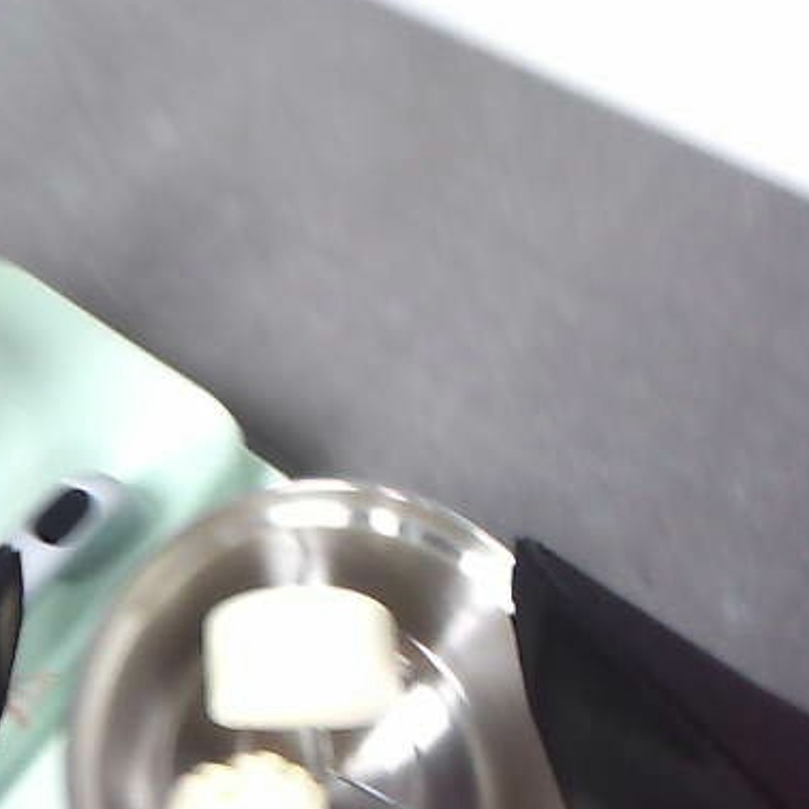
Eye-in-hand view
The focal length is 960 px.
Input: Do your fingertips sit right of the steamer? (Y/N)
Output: N.
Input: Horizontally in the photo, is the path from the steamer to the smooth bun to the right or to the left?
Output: Left.
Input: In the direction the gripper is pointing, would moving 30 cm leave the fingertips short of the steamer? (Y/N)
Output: N.
